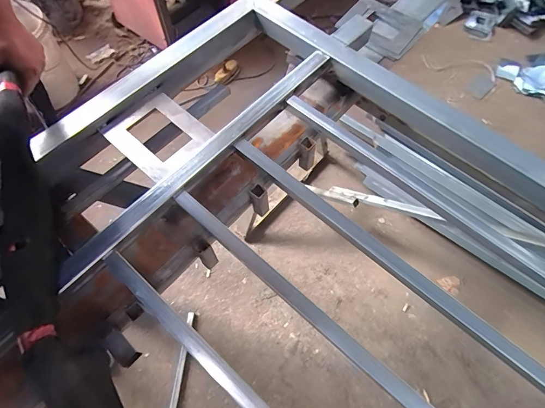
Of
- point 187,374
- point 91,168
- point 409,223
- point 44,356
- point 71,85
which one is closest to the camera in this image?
point 44,356

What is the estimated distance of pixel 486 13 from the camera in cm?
196.2

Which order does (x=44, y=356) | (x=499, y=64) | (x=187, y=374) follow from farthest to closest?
(x=499, y=64) → (x=187, y=374) → (x=44, y=356)

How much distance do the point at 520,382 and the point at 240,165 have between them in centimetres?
124.2

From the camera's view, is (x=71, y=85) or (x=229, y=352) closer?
(x=229, y=352)

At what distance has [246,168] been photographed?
58.8 centimetres

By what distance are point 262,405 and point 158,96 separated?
47.7cm

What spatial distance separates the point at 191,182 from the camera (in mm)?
501

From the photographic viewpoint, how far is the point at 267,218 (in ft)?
4.698

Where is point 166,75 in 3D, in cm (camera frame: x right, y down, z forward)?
(-18.0, -21.9, 58.8)

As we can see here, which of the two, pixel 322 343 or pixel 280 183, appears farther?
pixel 322 343

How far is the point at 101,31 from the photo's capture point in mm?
1901

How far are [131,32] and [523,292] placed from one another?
217.4 centimetres

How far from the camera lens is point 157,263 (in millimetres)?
518

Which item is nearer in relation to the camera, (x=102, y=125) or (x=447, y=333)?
(x=102, y=125)

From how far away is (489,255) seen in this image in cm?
128.1

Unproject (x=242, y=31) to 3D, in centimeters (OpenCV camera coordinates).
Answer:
(-5.8, -33.8, 67.8)

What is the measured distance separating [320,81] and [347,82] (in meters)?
0.073

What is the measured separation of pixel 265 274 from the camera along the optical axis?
0.441 meters

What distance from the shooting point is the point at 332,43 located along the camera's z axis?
0.606 meters

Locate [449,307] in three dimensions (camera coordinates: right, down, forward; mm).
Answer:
(218, 128, 427)

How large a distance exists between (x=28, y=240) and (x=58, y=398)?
0.183 m

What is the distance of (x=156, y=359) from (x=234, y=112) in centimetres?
120.2
